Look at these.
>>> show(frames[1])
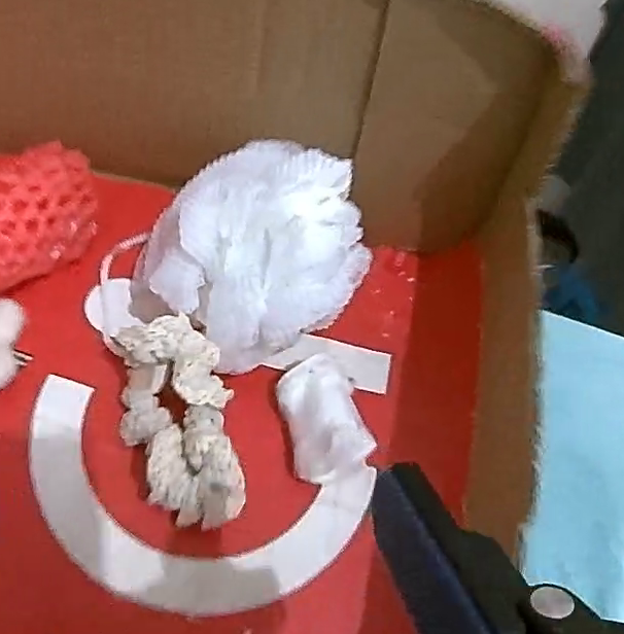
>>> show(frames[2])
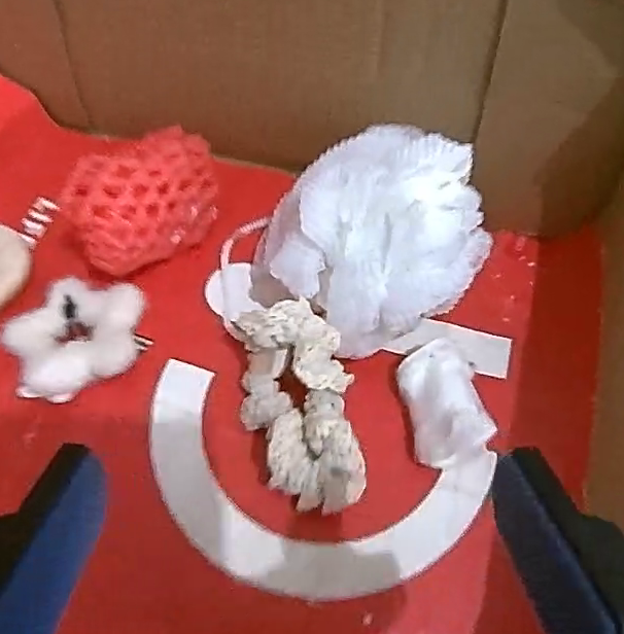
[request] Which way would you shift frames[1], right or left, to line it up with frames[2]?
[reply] Right
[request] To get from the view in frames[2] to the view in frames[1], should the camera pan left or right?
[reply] Right
